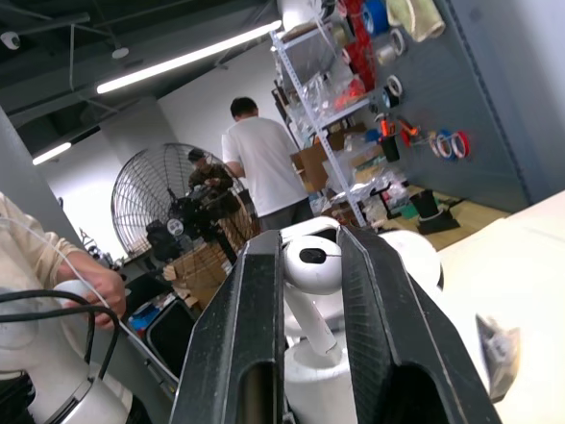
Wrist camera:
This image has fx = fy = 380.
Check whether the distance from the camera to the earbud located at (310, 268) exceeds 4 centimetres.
yes

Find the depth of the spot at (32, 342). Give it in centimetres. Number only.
29.0

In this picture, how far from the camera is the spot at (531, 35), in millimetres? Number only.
922

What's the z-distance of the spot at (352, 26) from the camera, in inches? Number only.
50.6

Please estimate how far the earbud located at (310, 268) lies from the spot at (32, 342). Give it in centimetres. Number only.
29.5

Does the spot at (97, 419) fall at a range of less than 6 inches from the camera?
no

